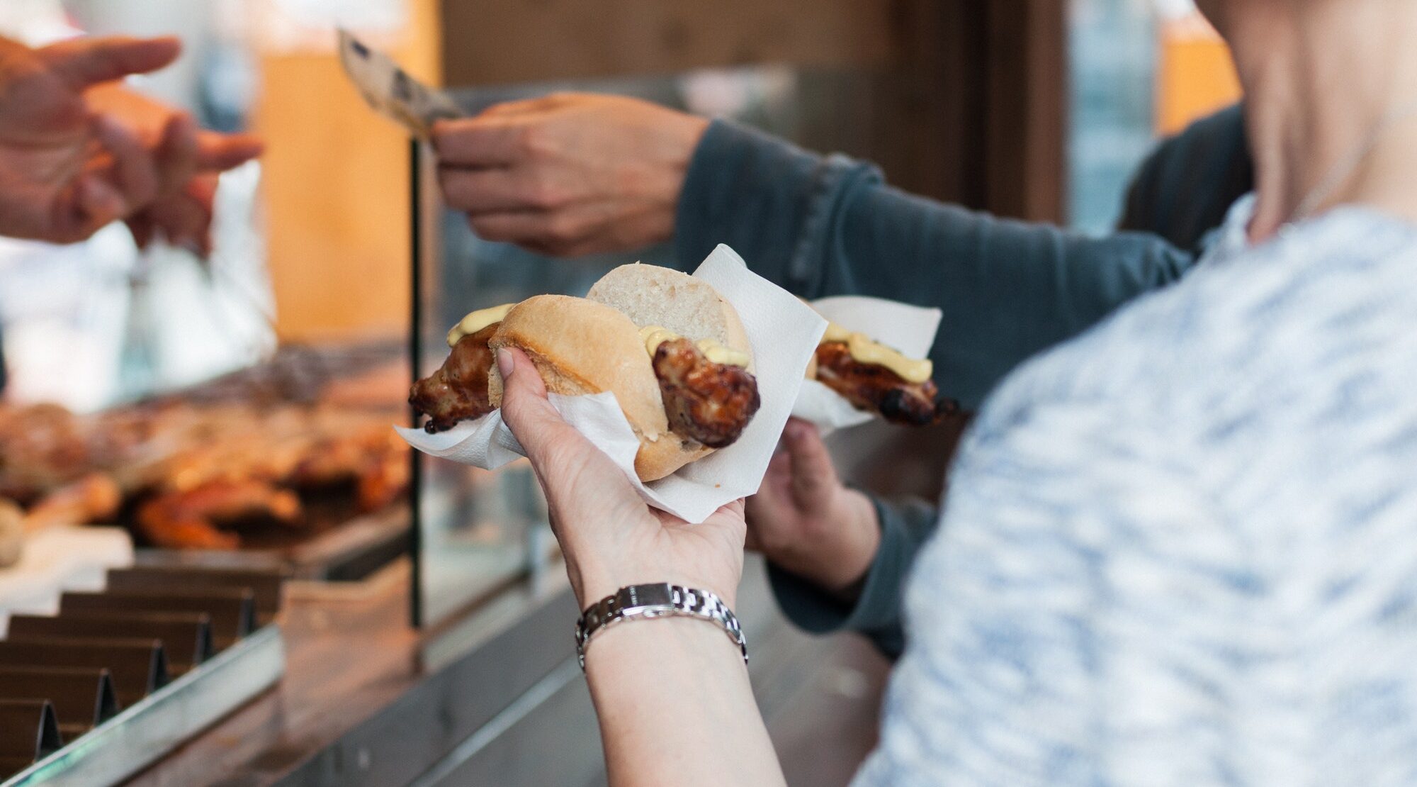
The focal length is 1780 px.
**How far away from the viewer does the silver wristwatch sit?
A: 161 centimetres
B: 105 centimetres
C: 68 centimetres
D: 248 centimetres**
C

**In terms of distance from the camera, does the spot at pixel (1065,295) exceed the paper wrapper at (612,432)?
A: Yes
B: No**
A

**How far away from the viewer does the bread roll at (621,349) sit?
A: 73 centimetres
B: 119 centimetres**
A

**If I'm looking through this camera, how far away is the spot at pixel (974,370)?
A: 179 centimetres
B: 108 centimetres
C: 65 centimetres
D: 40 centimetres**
B

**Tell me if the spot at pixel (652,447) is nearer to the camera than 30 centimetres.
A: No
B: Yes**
A

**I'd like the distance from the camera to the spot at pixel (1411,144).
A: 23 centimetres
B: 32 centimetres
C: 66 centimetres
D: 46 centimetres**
C

